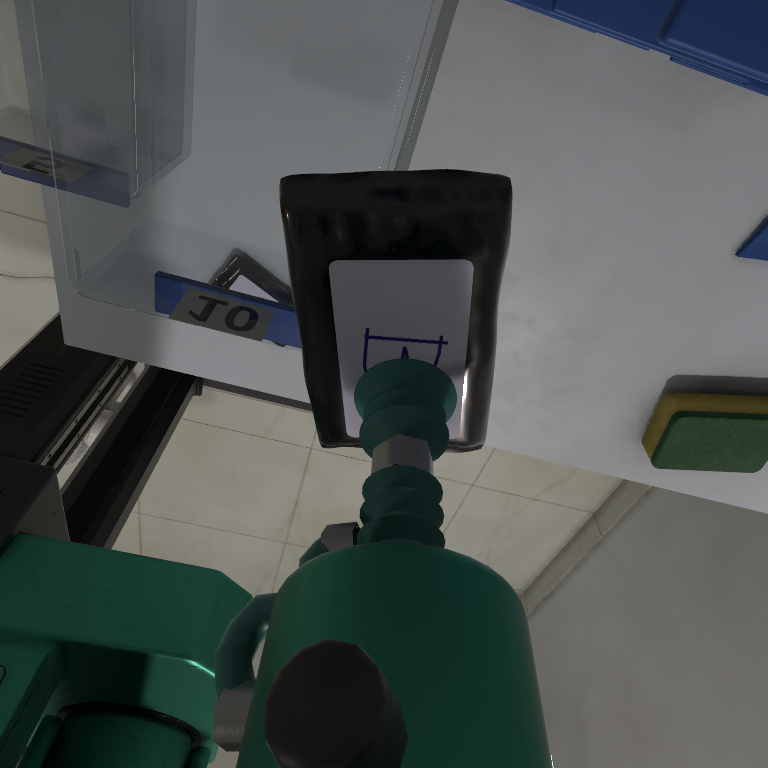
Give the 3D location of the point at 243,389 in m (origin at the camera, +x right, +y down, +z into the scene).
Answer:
(-0.357, 0.014, 1.293)

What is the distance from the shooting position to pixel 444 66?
29.7 centimetres

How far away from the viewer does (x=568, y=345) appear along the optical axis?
0.414m

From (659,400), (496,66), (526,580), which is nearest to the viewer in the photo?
(496,66)

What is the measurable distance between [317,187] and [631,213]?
1.041ft

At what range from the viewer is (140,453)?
3.350ft

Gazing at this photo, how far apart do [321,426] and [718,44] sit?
105mm

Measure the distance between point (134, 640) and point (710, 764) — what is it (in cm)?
145.3

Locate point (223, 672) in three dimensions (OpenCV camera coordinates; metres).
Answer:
(-0.025, 0.045, 0.079)

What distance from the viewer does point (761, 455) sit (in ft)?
1.431

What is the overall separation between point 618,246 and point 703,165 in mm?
67

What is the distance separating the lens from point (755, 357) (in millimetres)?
412

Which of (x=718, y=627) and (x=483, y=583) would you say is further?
(x=718, y=627)

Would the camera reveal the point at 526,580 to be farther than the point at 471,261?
Yes

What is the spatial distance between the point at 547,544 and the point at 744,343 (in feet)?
6.003

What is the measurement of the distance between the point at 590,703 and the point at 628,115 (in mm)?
1934

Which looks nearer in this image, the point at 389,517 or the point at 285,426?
the point at 389,517

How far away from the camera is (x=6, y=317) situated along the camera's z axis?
149.6cm

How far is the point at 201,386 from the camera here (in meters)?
1.285

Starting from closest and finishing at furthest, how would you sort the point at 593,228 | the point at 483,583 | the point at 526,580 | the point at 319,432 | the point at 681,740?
the point at 483,583 < the point at 319,432 < the point at 593,228 < the point at 681,740 < the point at 526,580

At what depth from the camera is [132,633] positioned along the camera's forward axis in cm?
45.7

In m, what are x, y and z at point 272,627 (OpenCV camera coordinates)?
(-0.016, 0.034, 0.071)

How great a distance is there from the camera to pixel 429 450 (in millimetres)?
107
